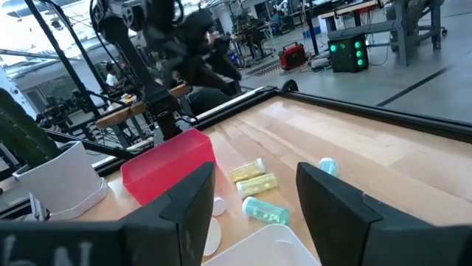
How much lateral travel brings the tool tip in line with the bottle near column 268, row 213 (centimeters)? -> Estimate: 3.2 centimeters to the right.
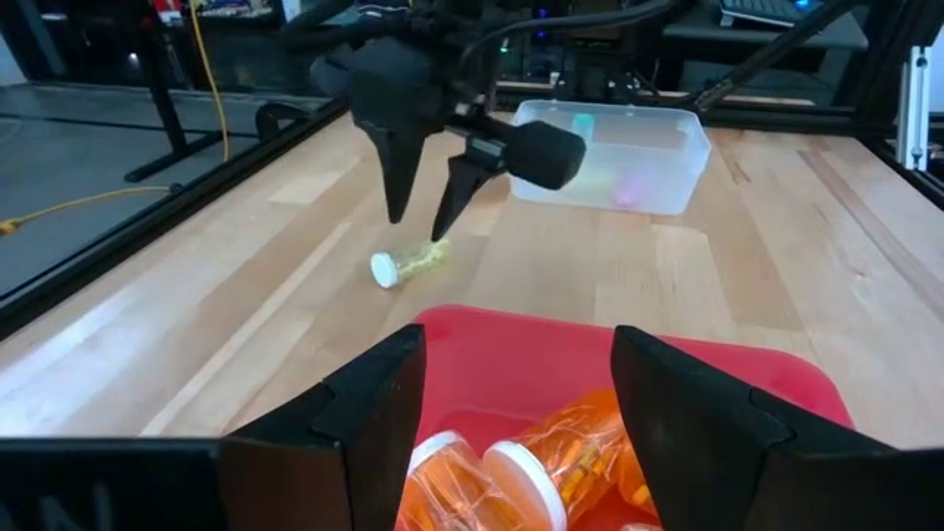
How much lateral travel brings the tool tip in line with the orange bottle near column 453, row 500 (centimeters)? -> Estimate: 1.9 centimeters to the left.
